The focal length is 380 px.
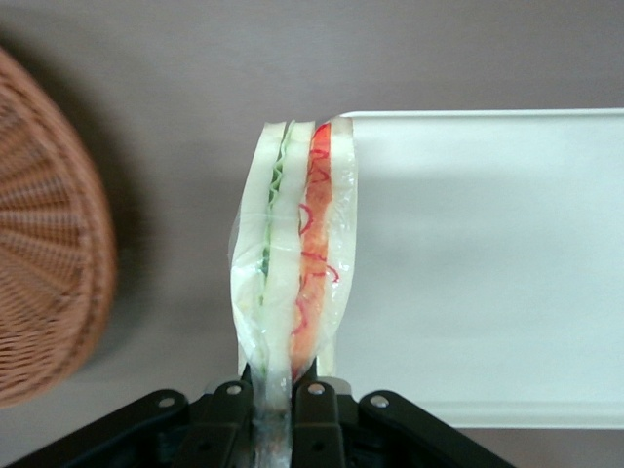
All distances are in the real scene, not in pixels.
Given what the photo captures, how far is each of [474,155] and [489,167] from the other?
0.015 m

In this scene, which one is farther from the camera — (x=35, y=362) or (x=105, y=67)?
(x=35, y=362)

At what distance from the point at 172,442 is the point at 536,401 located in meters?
0.340

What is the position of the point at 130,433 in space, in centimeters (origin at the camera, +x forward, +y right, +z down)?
(9.6, -4.7, 5.0)

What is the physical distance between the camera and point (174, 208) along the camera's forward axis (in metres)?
0.288

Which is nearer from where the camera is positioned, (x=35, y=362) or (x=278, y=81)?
(x=278, y=81)

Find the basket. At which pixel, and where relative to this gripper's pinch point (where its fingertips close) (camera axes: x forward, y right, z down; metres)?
(49, 253), offset (0.125, -0.192, -0.041)

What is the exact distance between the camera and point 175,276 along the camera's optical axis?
0.306 metres

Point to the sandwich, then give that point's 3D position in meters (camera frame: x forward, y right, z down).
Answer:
(292, 253), at (0.143, -0.008, 0.006)

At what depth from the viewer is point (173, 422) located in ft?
0.341

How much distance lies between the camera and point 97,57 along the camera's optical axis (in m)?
0.257

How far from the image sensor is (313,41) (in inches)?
9.92

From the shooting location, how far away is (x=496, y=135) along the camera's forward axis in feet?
0.868

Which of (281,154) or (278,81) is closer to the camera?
(281,154)

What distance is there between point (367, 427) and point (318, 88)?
221 mm

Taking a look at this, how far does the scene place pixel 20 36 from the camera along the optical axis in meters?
0.254

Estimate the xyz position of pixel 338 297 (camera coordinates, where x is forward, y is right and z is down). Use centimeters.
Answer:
(14.0, 0.9, 2.2)

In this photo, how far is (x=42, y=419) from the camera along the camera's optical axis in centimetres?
35.6

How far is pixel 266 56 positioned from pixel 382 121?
0.091m
